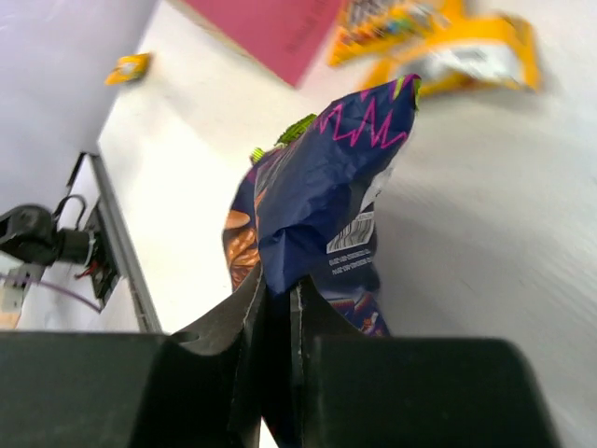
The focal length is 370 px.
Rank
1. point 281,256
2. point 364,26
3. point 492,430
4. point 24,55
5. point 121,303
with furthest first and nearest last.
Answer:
point 24,55 > point 121,303 > point 364,26 > point 281,256 > point 492,430

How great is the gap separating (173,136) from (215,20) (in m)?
0.273

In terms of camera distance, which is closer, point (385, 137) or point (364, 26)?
point (385, 137)

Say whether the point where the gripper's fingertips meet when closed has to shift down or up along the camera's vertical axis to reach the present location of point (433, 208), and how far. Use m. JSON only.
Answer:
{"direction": "up", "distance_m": 0.031}

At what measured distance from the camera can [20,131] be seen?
770 millimetres

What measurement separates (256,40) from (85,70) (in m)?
0.618

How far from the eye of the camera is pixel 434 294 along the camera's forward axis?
234 millimetres

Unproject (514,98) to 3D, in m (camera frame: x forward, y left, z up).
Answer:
(0.225, -0.134, 0.082)

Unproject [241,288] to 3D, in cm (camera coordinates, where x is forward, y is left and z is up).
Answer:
(11.1, 1.8, -1.8)

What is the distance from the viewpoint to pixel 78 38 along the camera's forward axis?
72.8 cm

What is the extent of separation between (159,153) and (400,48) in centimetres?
41.7

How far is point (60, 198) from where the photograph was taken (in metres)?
0.891

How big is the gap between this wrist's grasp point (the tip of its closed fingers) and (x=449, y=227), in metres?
0.137

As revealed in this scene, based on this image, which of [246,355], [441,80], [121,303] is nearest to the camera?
[246,355]

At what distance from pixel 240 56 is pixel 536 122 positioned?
1.204 ft

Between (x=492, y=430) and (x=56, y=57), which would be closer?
(x=492, y=430)

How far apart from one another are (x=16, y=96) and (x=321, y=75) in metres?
0.714

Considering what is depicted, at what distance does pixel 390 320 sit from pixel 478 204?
95 mm

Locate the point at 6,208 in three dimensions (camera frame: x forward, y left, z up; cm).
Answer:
(84.2, 68.3, 4.9)

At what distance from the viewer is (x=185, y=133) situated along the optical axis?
1.725 feet

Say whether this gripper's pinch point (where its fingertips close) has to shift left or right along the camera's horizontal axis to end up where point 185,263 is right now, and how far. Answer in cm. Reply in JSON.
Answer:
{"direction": "left", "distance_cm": 13.4}

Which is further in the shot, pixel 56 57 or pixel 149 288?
pixel 56 57

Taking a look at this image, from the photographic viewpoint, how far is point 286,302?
0.108 meters

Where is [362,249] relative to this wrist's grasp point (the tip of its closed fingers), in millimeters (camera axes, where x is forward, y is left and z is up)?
(33, -38, 7)

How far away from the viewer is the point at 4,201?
0.831 meters

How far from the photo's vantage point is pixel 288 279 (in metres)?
0.109

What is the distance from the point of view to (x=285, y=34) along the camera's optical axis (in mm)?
343
